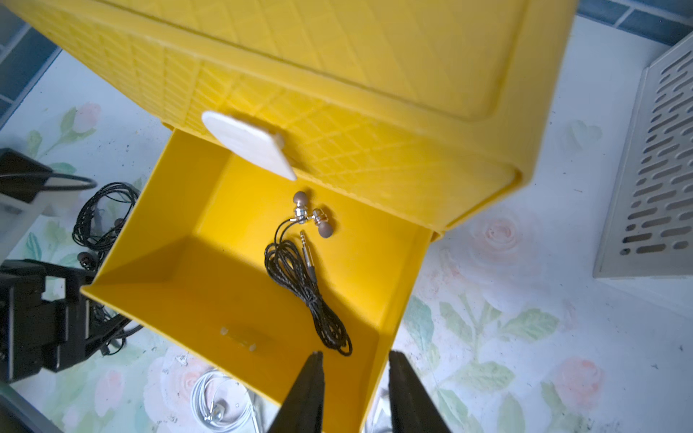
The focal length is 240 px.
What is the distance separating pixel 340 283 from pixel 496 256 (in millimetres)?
187

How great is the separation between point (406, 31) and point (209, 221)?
209 millimetres

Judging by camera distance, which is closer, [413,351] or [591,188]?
[413,351]

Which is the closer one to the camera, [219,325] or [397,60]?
[397,60]

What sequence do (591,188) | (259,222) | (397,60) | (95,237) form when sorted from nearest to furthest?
(397,60) < (259,222) < (591,188) < (95,237)

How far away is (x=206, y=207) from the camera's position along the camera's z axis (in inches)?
8.52

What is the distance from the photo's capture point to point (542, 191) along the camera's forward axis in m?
0.283

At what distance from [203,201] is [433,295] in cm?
24.4

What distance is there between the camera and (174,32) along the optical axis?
0.236 feet

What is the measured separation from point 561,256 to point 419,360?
189 millimetres

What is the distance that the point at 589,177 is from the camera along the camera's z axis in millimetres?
283

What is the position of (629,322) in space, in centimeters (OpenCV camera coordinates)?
(28.9, 9.5, 25.1)

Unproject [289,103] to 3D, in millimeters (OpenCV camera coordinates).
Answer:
(-18, -34, 73)

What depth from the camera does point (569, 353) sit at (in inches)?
9.79

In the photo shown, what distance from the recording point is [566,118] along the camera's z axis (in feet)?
0.983

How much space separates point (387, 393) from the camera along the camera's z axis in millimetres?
249

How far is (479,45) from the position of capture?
65 millimetres
